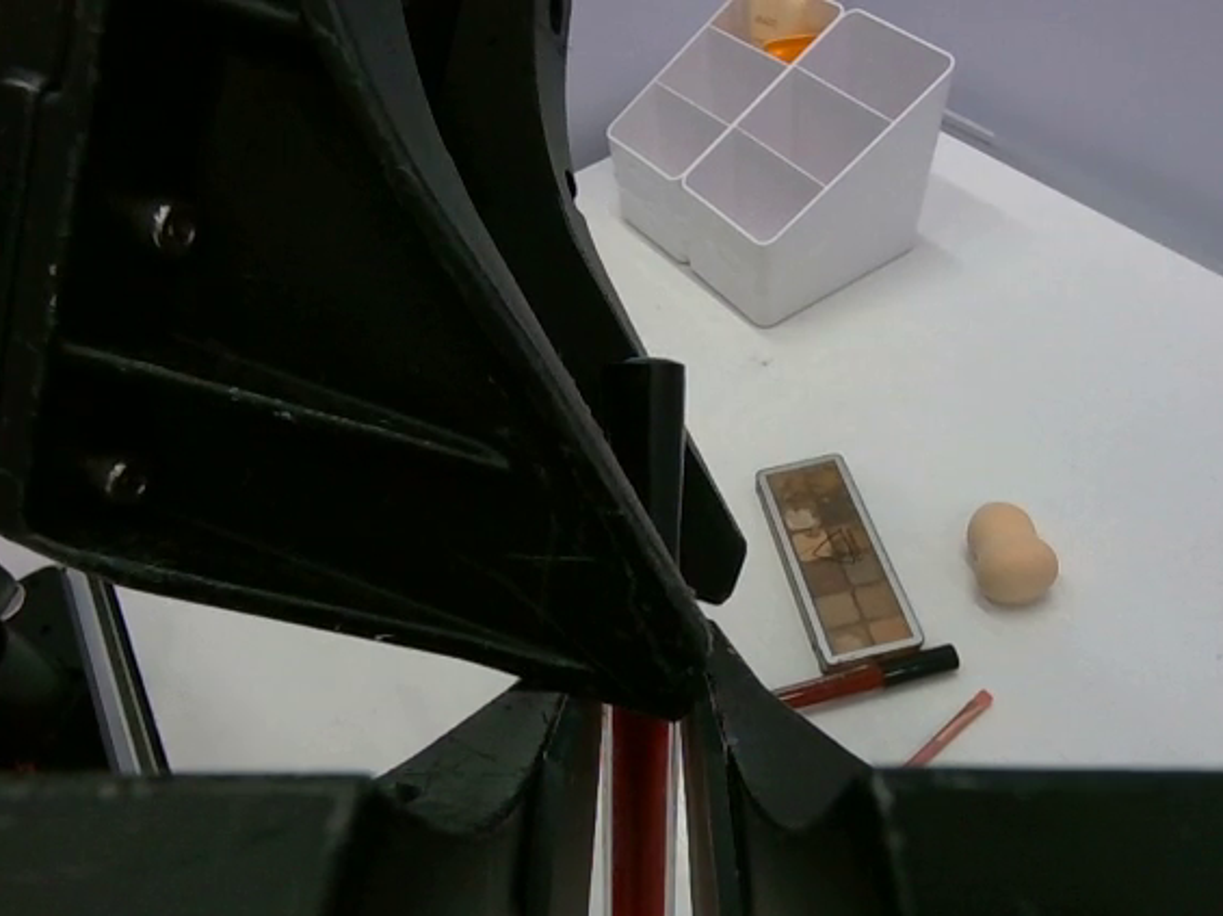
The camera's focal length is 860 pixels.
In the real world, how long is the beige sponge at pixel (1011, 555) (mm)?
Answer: around 54 mm
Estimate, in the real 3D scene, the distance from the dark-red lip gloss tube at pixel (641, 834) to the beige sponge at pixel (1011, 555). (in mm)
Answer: Looks like 323 mm.
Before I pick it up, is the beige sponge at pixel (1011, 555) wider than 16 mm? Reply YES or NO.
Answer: YES
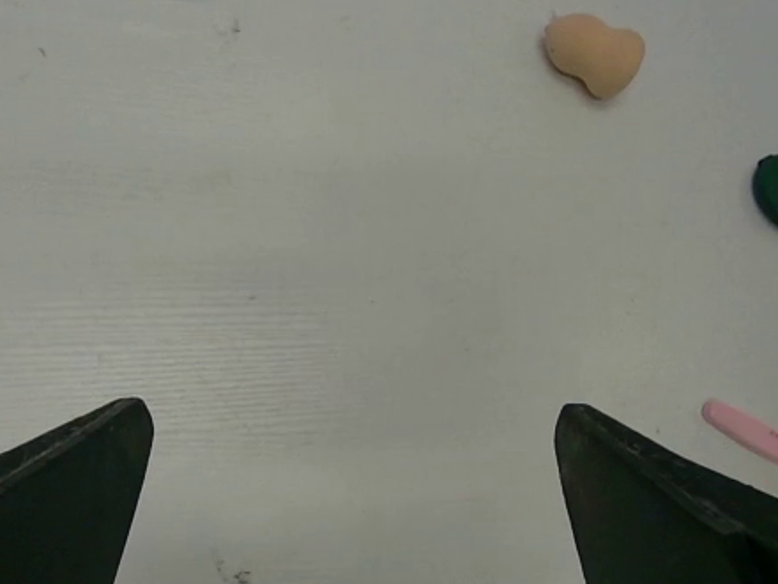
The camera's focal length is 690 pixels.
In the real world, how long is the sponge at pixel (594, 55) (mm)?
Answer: around 56 mm
